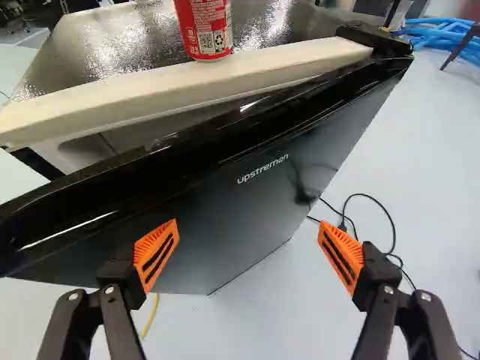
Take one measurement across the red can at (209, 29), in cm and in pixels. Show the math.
Actual span: about 5.5 cm
Edges: (180, 31), (231, 28)
Apparent span = sqrt((231 - 180)^2 + (31 - 28)^2) = 51 px
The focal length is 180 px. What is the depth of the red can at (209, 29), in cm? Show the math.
Distance from the camera = focal length * actual span / apparent span = 180 * 5.5 / 51 = 19.4 cm
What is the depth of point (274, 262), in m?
0.841
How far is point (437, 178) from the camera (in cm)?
110.7
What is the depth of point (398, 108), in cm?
148.0
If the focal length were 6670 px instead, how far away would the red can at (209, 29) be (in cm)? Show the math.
Distance from the camera = focal length * actual span / apparent span = 6670 * 5.5 / 51 = 719.3 cm
